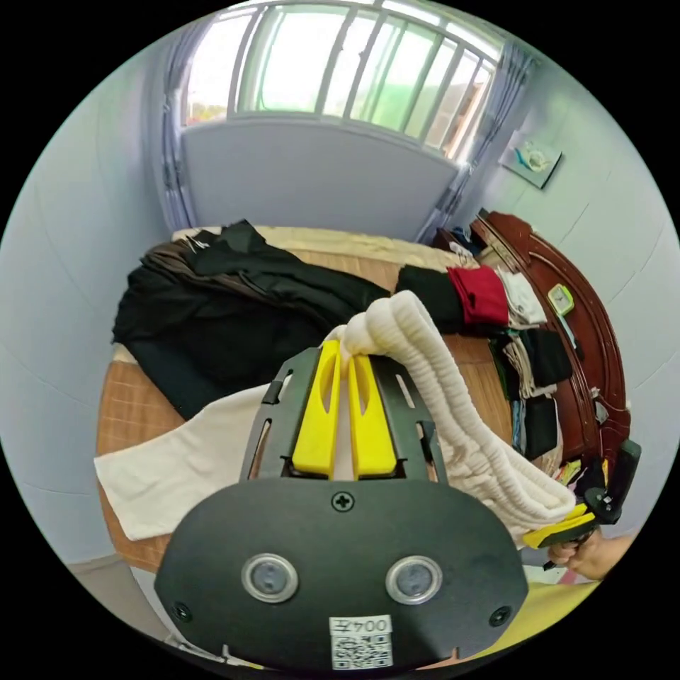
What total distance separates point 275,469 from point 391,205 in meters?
1.96

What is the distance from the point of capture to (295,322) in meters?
0.62

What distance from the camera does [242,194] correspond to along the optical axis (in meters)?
1.21

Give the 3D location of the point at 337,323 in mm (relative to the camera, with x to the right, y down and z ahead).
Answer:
(-17, -77, 644)

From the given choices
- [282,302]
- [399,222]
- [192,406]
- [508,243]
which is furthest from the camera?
[399,222]

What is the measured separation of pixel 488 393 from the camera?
2.461 ft

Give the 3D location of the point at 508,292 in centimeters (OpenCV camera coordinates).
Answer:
(83.9, -27.2, 77.2)

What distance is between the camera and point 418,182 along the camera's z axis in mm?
1273

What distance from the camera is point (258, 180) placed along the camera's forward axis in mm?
1144

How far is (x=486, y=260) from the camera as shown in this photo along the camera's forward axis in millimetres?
1272

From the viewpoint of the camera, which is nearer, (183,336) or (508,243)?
(183,336)

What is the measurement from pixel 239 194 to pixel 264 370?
159.0 centimetres

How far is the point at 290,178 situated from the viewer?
1186mm

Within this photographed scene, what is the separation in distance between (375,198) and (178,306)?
5.448 ft

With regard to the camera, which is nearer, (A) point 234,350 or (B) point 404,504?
(B) point 404,504

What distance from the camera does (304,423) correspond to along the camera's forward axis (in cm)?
7.3

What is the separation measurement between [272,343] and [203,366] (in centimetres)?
21.2

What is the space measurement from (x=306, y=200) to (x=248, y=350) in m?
1.49

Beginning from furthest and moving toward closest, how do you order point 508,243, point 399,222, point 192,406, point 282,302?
point 399,222, point 508,243, point 282,302, point 192,406

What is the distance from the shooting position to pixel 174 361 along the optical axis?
1.456 feet

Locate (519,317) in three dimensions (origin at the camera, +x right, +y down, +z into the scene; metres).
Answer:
(0.901, -0.149, 0.766)

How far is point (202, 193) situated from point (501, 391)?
8.083 feet

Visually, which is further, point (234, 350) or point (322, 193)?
point (322, 193)
